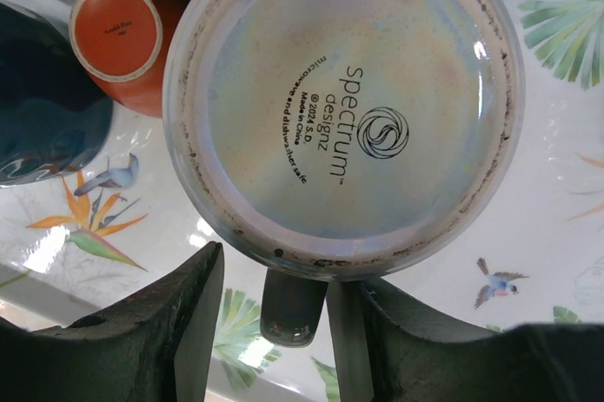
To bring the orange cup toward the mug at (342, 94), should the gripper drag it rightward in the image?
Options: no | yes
yes
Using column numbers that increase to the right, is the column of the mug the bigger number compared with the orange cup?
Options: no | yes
yes
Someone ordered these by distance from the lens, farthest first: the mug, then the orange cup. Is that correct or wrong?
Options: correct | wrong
wrong
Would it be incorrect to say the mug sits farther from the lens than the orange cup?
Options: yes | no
yes
